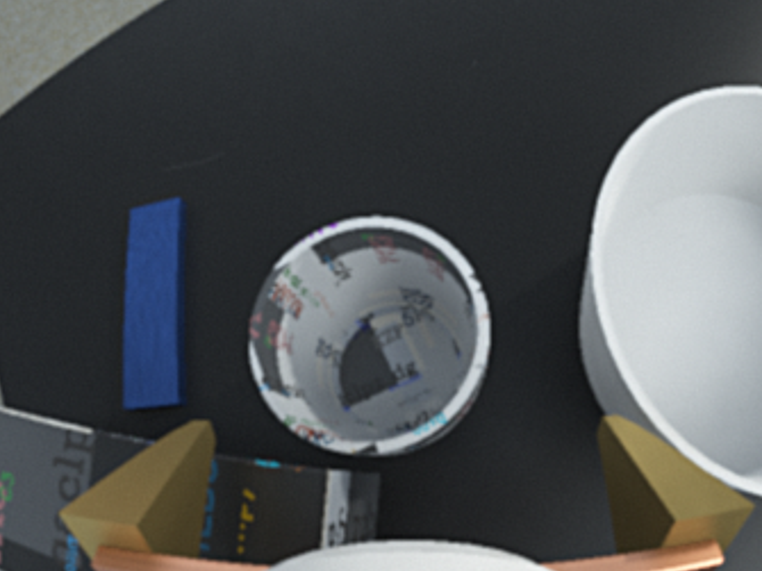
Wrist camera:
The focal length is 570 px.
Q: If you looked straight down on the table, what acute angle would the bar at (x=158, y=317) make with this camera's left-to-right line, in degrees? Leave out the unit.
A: 83
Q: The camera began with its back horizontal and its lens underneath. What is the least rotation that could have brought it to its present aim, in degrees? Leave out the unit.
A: 22
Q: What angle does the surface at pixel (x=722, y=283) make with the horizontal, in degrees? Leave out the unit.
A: 0
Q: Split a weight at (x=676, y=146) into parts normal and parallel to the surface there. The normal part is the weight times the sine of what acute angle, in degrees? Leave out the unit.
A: 6
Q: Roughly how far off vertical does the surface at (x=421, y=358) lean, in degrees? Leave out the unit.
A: 90
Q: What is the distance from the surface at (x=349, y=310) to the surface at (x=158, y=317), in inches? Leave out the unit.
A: 4
